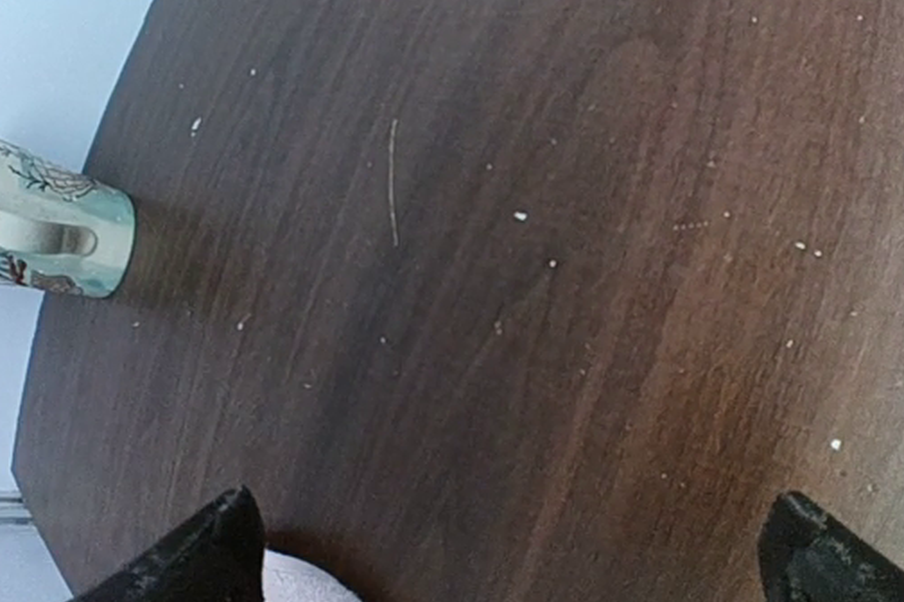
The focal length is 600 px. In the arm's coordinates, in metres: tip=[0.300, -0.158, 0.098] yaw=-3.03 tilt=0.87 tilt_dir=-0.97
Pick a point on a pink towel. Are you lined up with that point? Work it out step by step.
Pink towel: at (307, 601)
Where the gripper would land if it went straight down: (651, 482)
Gap right in the image ≈ -0.124 m
Gap up in the image ≈ -0.055 m
Image right, in the arm's axes = (cos(yaw), sin(yaw)) = (cos(-3.03), sin(-3.03)) = (-0.994, -0.111)
Image up, in the arm's axes = (-sin(yaw), cos(yaw)) = (0.111, -0.994)
Move = gap right × image right + gap up × image up = -0.124 × (-0.994, -0.111) + (-0.055) × (0.111, -0.994) = (0.117, 0.068) m
New position = tip + move = (0.300, -0.158) + (0.117, 0.068) = (0.417, -0.090) m
Distance to move = √(0.117² + 0.068²) = 0.135 m
Lined up (within 0.02 m)? 0.135 ≥ 0.02, so no
